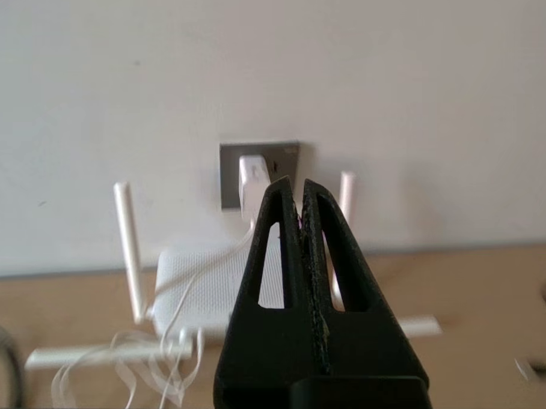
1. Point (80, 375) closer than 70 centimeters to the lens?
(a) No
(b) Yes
b
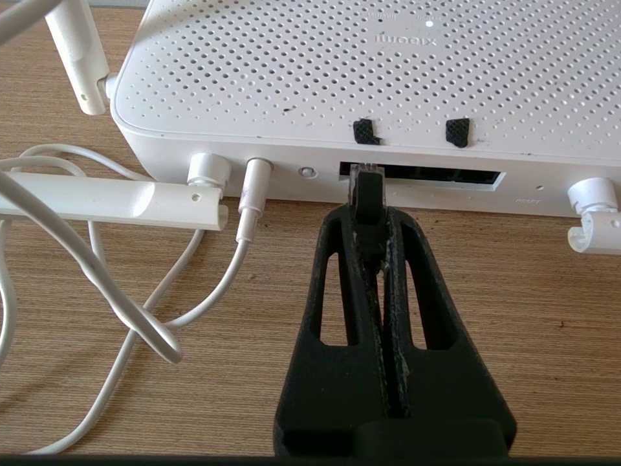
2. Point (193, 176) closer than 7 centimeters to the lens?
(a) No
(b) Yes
a
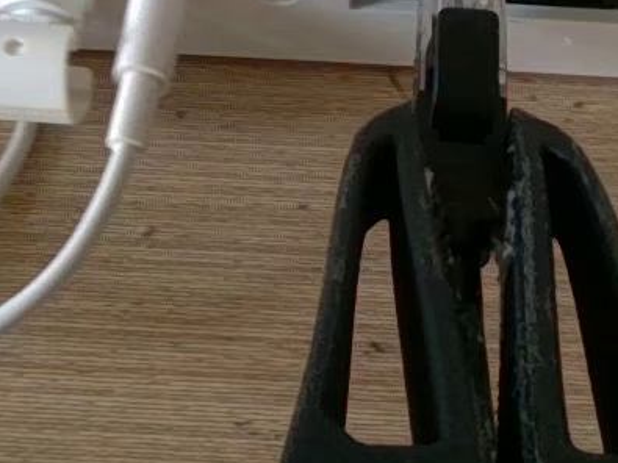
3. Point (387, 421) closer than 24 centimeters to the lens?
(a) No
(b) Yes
b
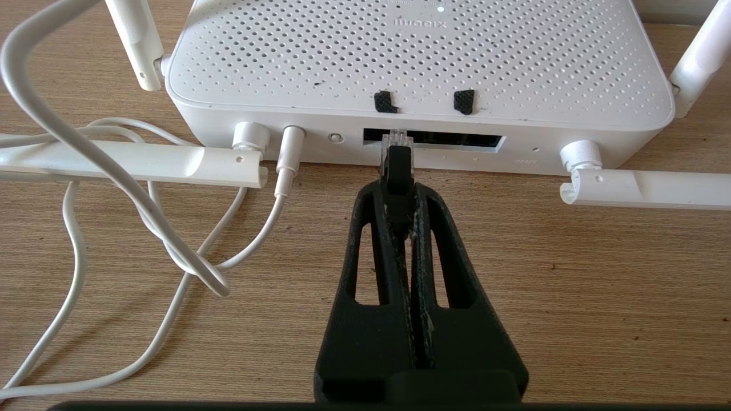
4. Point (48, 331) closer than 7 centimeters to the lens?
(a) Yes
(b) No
b
